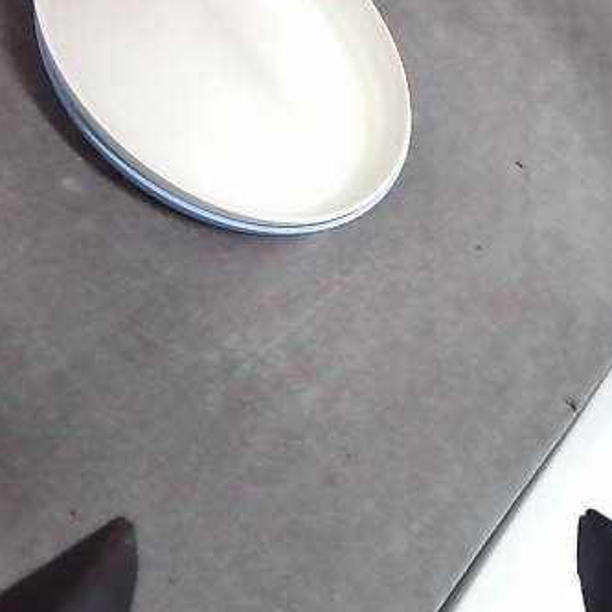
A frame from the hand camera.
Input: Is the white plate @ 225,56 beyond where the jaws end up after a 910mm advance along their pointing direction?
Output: Nope.
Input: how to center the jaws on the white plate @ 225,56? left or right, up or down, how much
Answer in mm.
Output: 74 to the left, then 55 up
